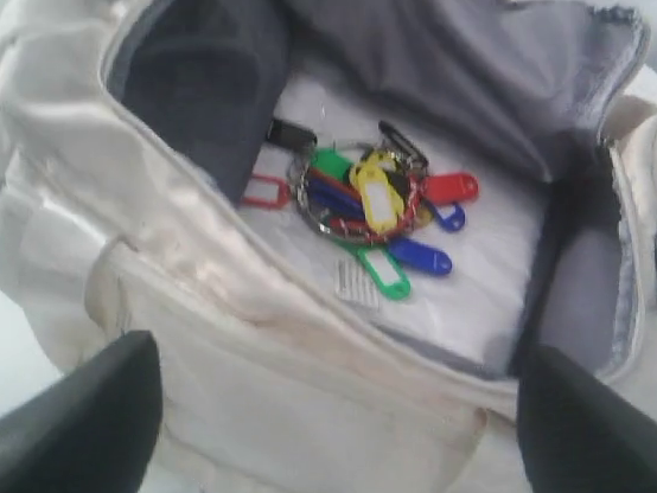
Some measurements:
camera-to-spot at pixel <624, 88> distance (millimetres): 368
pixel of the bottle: bottle not visible
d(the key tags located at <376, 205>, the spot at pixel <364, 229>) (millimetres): 19
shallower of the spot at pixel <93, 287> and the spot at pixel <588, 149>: spot at pixel <93, 287>
